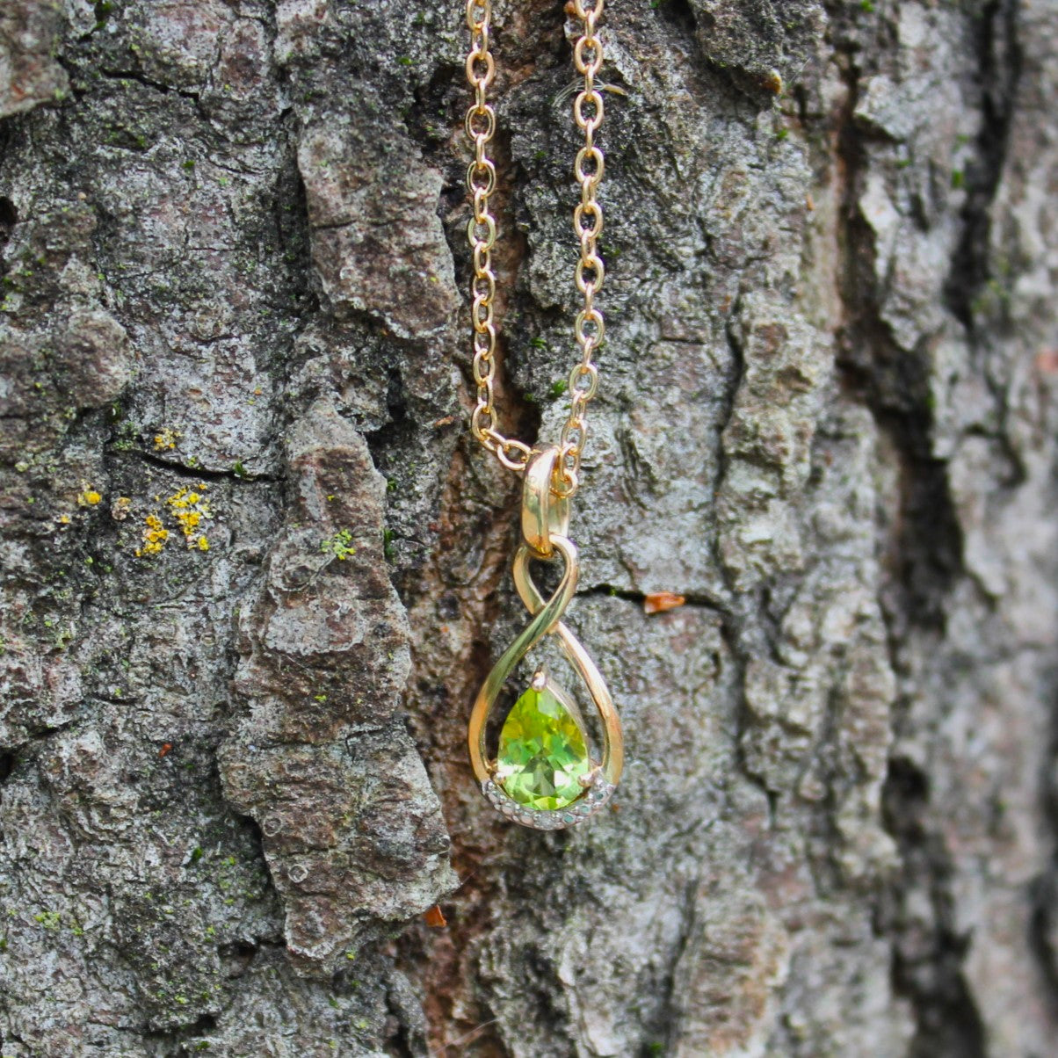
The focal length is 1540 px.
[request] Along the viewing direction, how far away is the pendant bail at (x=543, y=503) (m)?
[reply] 0.083 meters
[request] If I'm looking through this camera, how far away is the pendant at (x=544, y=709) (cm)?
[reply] 8.6 centimeters
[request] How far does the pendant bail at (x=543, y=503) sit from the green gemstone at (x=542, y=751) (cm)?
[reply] 1.4 centimeters
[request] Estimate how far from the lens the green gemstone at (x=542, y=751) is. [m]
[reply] 0.086 meters
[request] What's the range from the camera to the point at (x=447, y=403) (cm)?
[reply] 8.6 centimeters
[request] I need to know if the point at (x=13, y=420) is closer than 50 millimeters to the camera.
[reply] no
